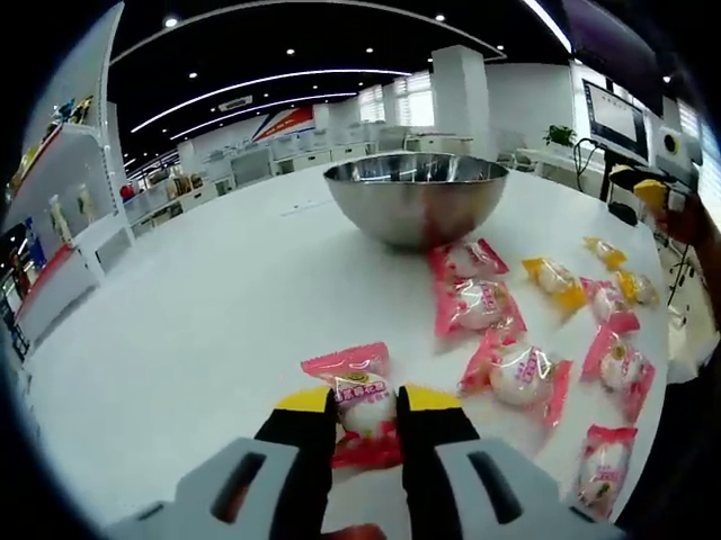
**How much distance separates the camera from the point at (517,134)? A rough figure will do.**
The z-distance from the camera to the point at (517,134) is 206 cm.

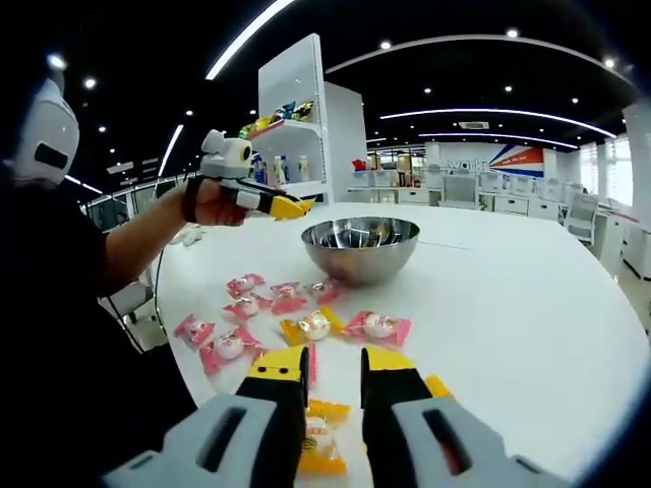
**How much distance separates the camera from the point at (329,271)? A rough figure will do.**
The z-distance from the camera to the point at (329,271) is 33 cm.

